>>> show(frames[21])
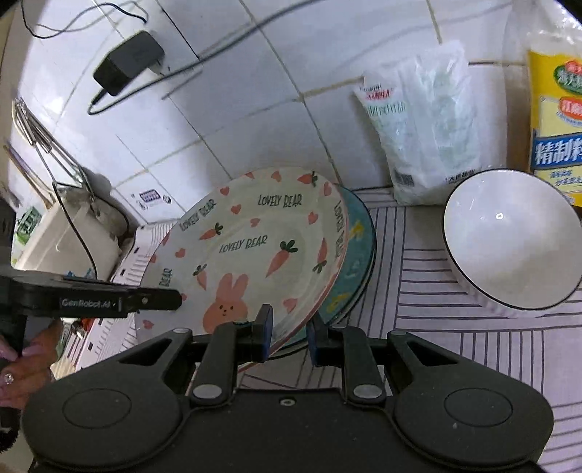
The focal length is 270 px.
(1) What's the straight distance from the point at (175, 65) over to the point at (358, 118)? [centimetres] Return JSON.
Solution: {"value_cm": 20.9}
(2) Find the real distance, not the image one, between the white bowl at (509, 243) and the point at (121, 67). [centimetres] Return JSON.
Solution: {"value_cm": 37.5}
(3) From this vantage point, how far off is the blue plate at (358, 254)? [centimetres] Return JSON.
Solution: {"value_cm": 20.9}
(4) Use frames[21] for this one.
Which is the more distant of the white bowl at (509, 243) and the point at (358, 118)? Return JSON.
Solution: {"value": "point at (358, 118)"}
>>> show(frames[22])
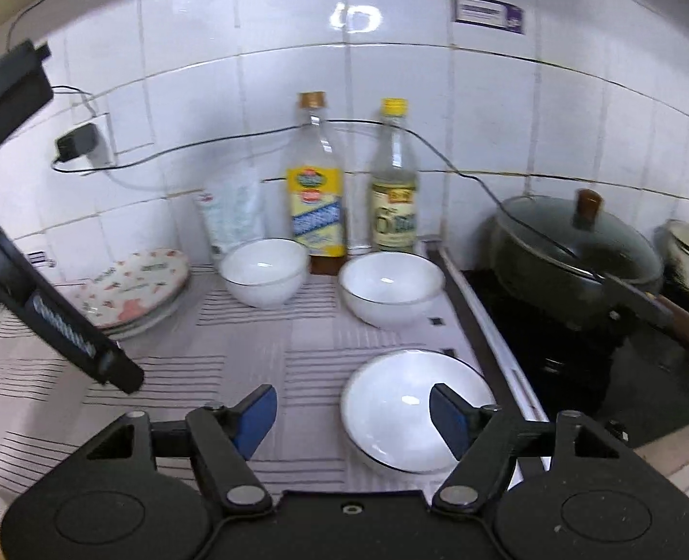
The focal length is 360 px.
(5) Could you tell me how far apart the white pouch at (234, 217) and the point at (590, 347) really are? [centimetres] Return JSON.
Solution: {"value_cm": 54.0}
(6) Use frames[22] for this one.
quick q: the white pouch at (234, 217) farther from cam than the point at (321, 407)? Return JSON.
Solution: {"value": true}
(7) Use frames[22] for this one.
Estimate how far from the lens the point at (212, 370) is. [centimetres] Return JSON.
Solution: {"value_cm": 37.5}
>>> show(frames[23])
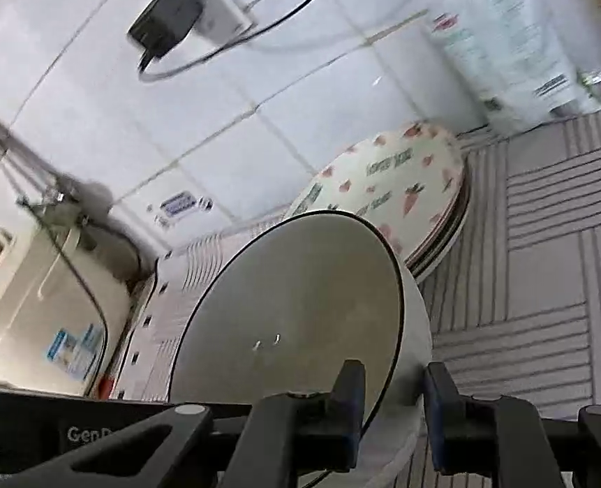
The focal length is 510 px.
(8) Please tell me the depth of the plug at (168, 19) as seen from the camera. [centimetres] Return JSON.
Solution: {"value_cm": 41.4}
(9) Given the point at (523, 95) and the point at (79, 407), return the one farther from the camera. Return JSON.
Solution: {"value": "point at (523, 95)"}
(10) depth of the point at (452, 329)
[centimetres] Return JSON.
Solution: {"value_cm": 34.8}
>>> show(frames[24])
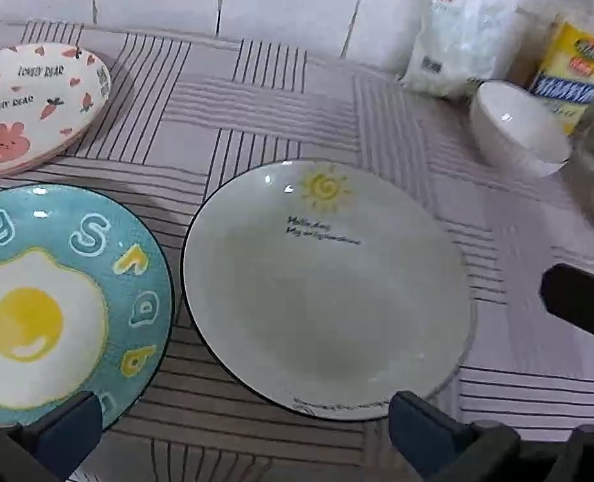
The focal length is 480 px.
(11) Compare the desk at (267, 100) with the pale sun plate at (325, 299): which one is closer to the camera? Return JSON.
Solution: {"value": "pale sun plate"}
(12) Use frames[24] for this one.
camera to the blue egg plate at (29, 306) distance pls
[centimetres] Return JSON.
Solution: {"value_cm": 28.2}
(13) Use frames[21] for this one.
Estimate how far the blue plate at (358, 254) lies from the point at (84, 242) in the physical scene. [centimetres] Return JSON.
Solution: {"value_cm": 54.0}
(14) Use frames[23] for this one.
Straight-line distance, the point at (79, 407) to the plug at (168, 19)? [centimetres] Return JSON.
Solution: {"value_cm": 33.9}
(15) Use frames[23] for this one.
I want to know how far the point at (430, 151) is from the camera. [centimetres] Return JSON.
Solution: {"value_cm": 44.4}
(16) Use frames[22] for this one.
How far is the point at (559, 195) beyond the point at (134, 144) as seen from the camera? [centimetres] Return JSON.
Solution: {"value_cm": 8.9}
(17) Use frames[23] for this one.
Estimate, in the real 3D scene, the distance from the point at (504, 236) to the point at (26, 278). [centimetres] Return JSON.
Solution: {"value_cm": 59.6}
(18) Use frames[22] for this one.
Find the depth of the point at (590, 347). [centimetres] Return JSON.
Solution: {"value_cm": 39.8}
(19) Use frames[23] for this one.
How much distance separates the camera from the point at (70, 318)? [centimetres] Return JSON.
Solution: {"value_cm": 67.2}
